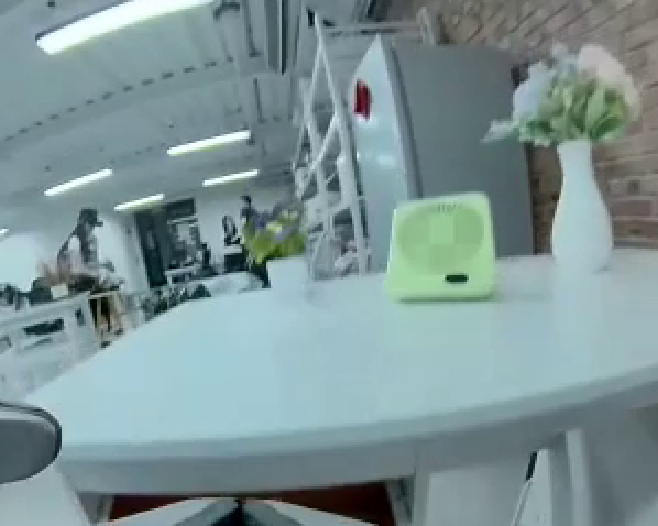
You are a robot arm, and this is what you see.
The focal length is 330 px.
In this photo, of the point at (452, 322) and the point at (82, 119), the more distant one is the point at (82, 119).
Along the camera's viewing axis, the point at (295, 29) is 2.7 m out.
The photo places the point at (423, 210) at a depth of 0.5 m.
Going straight from the point at (306, 146) to the point at (423, 210) covers 3.4 m.
In this photo, of the point at (306, 146) and the point at (408, 302), the more distant one is the point at (306, 146).
